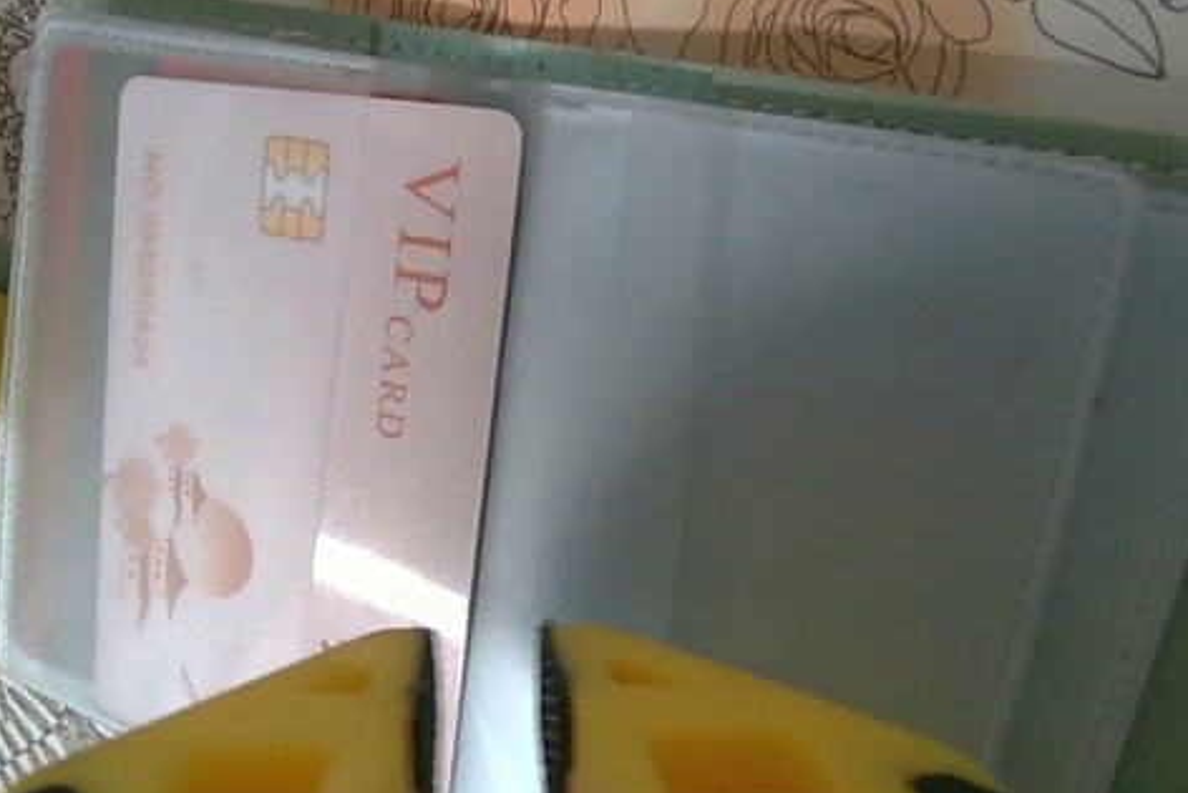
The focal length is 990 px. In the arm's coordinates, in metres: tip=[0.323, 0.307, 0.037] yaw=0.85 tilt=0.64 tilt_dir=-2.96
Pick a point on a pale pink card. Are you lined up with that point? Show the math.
Pale pink card: at (308, 399)
Spot straight below the gripper: (545, 627)
Offset right in the picture ~ -0.030 m
Offset up in the picture ~ 0.023 m
Picture right, in the arm's axes = (cos(yaw), sin(yaw)) = (cos(0.85), sin(0.85)) = (0.660, 0.751)
Picture up, in the arm's axes = (-sin(yaw), cos(yaw)) = (-0.751, 0.660)
Move = offset right * picture right + offset up * picture up = -0.030 * (0.660, 0.751) + 0.023 * (-0.751, 0.660) = (-0.037, -0.007) m
New position = tip + move = (0.323, 0.307) + (-0.037, -0.007) = (0.286, 0.300) m
Distance to move = sqrt((-0.037)**2 + (-0.007)**2) = 0.038 m
Lined up (within 0.02 m)? 0.038 >= 0.02, so no
